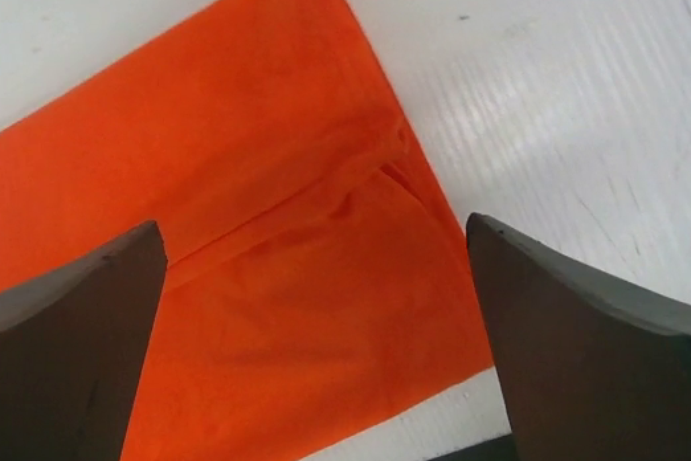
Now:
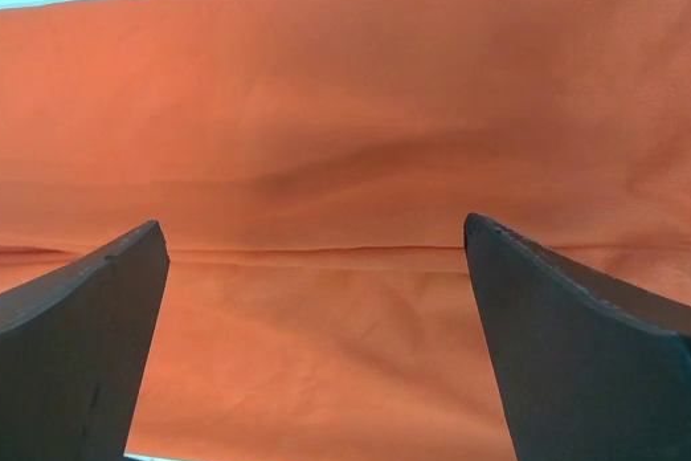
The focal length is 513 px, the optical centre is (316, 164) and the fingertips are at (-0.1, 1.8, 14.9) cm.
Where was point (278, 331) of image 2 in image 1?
[160, 374]
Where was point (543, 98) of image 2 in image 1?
[254, 106]
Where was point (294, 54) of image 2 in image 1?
[82, 156]
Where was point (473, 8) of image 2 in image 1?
[185, 69]
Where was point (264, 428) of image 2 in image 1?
out of view
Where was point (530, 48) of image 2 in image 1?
[231, 78]
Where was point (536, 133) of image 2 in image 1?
[260, 130]
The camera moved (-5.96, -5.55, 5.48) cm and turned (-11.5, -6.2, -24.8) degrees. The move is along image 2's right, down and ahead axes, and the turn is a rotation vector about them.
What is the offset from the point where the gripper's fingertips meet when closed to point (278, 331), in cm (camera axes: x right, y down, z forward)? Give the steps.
In image 1: (160, 374)
Lens distortion: small
Corrected for the turn = (160, 374) rotated by (11.5, 6.2, 24.8) degrees = (177, 194)
Shift in y = 194 - 331 = -137 px
Pixels from centre = 194 - 164 = 30 px
Depth = (focal length * move down - pixels from centre * move ahead) / shift = (513 * (-5.55) - 30 * 5.48) / (-137) = (-2847.15 - 164.4) / (-137) = -3011.55 / (-137) = 22.0 cm
Right of the camera = (x - centre x) * depth / focal length = (278 - 316) * 22.0 / 513 = -1.6 cm
Down from the camera = (y - centre y) * depth / focal length = (331 - 164) * 22.0 / 513 = 7.2 cm
From the fingertips = (right, down, depth) - fingertips = (-1.6, 7.2, 22.0) - (-0.1, 1.8, 14.9) = (-1.5, 5.4, 7.1) cm
Between the fingers? no
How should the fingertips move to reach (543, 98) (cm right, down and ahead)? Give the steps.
In image 1: (254, 106)
Lens distortion: small
Corrected for the turn = (254, 106) rotated by (11.5, 6.2, 24.8) degrees = (361, -8)
Shift in x = 361 - 543 = -182 px
Pixels from centre = 361 - 316 = 45 px
Depth = (focal length * move right - pixels from centre * move ahead) / shift = (513 * (-5.96) - 45 * 5.48) / (-182) = (-3057.48 - 246.6) / (-182) = -3304.08 / (-182) = 18.2 cm
Right of the camera = (x - centre x) * depth / focal length = (543 - 316) * 18.2 / 513 = 8.1 cm
Down from the camera = (y - centre y) * depth / focal length = (98 - 164) * 18.2 / 513 = -2.3 cm
From the fingertips = (right, down, depth) - fingertips = (8.1, -2.3, 18.2) - (-0.1, 1.8, 14.9) = (8.2, -4.1, 3.3) cm
Between the fingers? no
